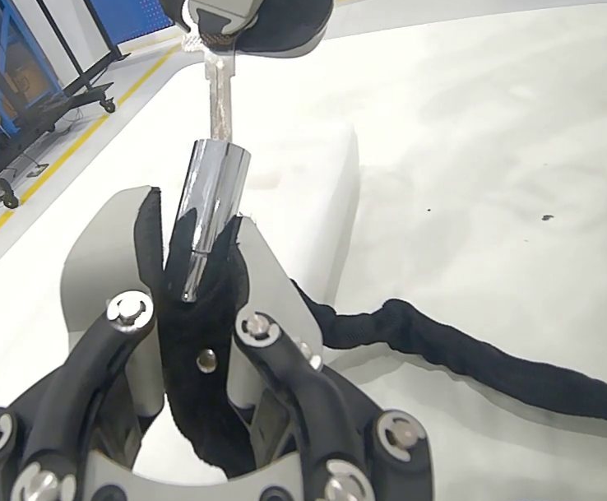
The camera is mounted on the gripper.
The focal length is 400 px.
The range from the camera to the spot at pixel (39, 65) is 258.5 cm.
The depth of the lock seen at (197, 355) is 10.7 cm.
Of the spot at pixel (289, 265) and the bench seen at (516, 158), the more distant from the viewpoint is the bench seen at (516, 158).
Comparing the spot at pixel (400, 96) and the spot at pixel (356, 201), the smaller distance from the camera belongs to the spot at pixel (356, 201).
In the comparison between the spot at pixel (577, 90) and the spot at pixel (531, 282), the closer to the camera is the spot at pixel (531, 282).
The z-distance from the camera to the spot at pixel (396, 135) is 38.7 cm.
